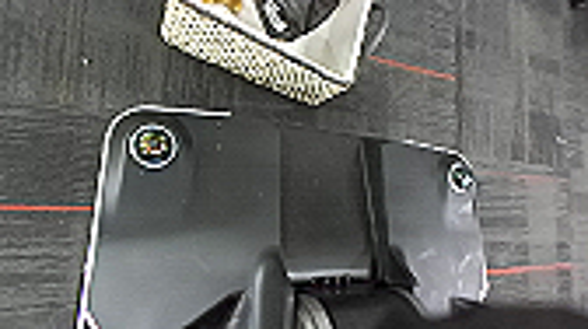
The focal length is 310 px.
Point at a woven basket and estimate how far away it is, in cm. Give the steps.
Location: (285, 68)
Endpoints: (183, 52), (358, 52)
Size in the image = 358 − 183 = 175 px
Real size ≈ 37.7 cm
Depth = focal length × real size / size in the image = 310 × 37.7 / 175 = 66.8 cm
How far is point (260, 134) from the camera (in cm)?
46.6
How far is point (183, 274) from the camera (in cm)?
38.9
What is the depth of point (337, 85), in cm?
65.9
